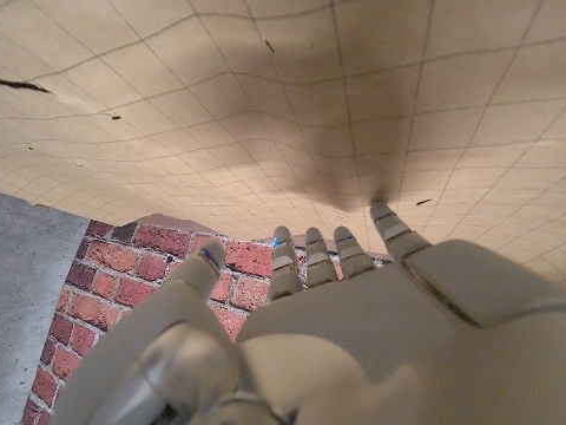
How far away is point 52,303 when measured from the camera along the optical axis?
788 mm

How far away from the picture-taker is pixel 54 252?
0.793 metres

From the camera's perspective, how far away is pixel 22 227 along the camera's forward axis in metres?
0.724

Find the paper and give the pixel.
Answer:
(261,96)

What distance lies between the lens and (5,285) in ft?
2.275

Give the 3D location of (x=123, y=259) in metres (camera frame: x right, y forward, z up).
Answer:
(-0.435, 0.706, -0.117)

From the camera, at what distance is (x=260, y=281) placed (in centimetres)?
54.3

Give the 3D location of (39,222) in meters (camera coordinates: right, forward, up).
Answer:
(-0.712, 0.758, -0.028)

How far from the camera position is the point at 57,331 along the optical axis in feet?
2.374

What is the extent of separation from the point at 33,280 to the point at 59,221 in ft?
0.552

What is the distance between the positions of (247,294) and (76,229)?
0.647 metres

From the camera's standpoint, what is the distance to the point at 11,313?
704 mm

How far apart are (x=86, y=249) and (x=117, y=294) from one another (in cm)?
20.1

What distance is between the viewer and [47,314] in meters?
0.778

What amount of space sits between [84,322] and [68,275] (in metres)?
0.162
